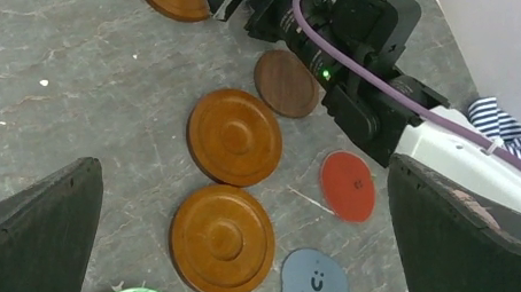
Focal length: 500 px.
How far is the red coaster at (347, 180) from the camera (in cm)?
60.3
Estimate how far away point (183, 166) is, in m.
0.51
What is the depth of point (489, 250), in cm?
8.6
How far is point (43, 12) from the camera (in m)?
0.50
